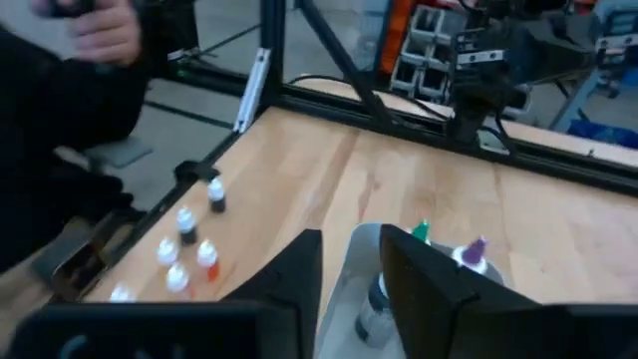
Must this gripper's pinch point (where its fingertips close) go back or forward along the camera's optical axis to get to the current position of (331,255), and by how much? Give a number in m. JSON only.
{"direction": "forward", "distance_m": 0.266}

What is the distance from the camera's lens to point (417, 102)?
697mm

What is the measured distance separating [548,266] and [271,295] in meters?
0.45

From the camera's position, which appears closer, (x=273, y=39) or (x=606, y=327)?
(x=606, y=327)

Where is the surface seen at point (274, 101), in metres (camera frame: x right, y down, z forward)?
(-0.088, -0.153, 0.620)

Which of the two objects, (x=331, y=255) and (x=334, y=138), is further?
(x=334, y=138)

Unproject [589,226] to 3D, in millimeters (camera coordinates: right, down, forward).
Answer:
(388, 66, 460)

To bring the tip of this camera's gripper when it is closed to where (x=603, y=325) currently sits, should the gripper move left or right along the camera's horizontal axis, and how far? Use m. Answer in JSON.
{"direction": "right", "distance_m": 0.020}

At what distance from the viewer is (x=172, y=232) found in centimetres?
37.3

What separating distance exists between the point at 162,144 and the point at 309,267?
197.6cm

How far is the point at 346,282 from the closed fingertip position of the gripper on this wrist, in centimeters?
24.8

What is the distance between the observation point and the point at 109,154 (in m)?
0.67

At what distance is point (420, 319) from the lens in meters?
0.07

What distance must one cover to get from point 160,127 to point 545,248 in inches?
80.06

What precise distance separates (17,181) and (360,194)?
554mm

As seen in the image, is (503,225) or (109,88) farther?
(109,88)

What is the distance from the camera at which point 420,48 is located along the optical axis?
2.00 metres

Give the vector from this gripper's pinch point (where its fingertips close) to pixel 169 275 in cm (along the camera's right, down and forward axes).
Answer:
(-14.7, 6.7, 18.1)

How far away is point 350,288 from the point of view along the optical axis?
1.114 feet

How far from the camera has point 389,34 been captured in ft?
7.53

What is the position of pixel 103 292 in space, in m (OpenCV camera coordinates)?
(-0.211, 0.108, 0.310)

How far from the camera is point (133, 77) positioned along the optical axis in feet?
2.01

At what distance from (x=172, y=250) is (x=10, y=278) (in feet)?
1.26

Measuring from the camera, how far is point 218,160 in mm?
485

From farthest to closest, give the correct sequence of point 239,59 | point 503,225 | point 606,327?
point 239,59 → point 503,225 → point 606,327

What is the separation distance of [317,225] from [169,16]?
488 millimetres

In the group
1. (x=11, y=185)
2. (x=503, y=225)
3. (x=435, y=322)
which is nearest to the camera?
(x=435, y=322)
